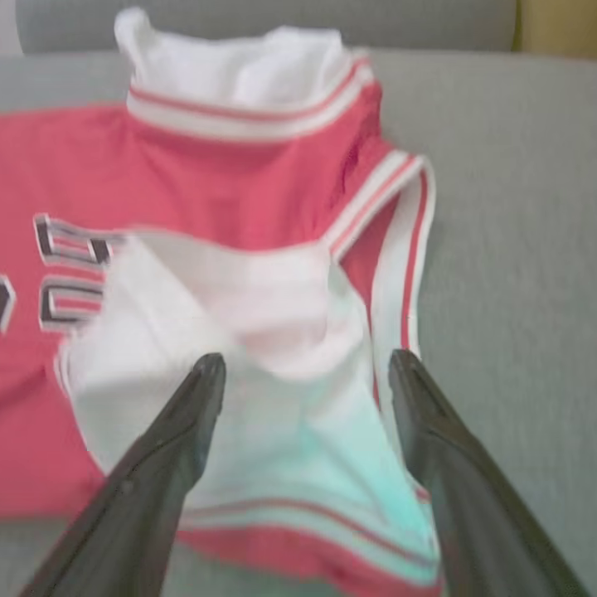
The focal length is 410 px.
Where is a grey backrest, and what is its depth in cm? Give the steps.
Position in the image: (65, 26)
Edge pixels: (18, 26), (514, 26)
Apparent size = 514 - 18 = 496 px
Physical size ≈ 54.8 cm
Depth = focal length · physical size / apparent size = 410 · 54.8 / 496 = 45.3 cm
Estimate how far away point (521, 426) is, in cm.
17.2
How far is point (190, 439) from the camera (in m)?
0.082
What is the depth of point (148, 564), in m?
0.066
